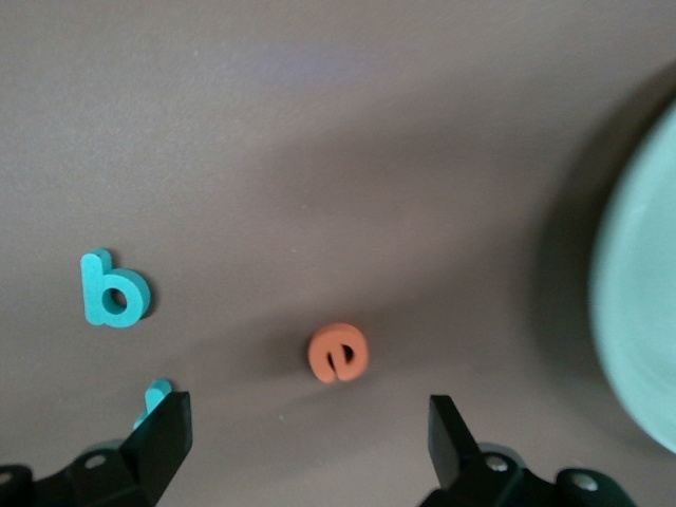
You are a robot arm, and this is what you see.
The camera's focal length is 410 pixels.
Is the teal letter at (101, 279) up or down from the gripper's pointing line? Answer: up
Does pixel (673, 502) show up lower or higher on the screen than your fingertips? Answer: lower
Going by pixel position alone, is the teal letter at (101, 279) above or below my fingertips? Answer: above
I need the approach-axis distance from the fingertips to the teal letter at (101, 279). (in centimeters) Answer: 0.9 cm
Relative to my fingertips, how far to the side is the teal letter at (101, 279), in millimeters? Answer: left: 87 mm
